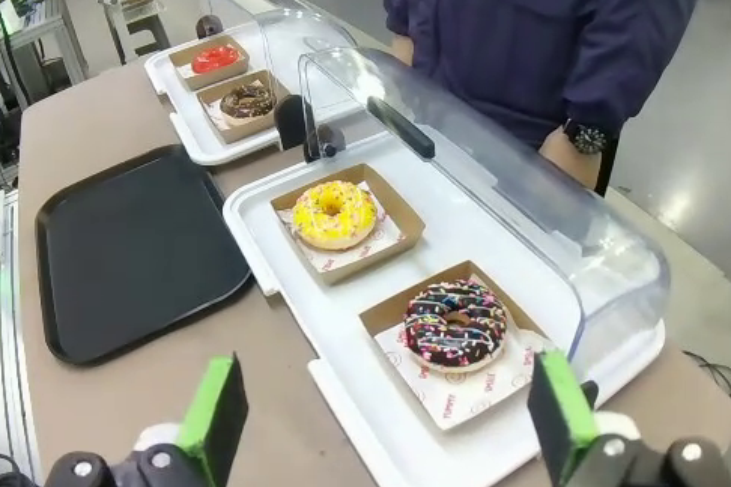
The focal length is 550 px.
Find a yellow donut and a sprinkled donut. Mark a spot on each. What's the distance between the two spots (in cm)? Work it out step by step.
Yellow donut: at (333, 215), depth ~ 59.2 cm
Sprinkled donut: at (458, 317), depth ~ 46.1 cm
Offset in the image plane ~ 14.2 cm
Depth offset = 59.2 - 46.1 = 13.1 cm
Distance = sqrt(offset in the image plane**2 + depth offset**2) = sqrt(14.2**2 + 13.1**2) = 19.3 cm
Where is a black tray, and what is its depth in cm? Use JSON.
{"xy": [140, 257], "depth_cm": 62.9}
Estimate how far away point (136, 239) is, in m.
0.653
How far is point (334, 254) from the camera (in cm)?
56.5
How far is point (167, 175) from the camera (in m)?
0.744
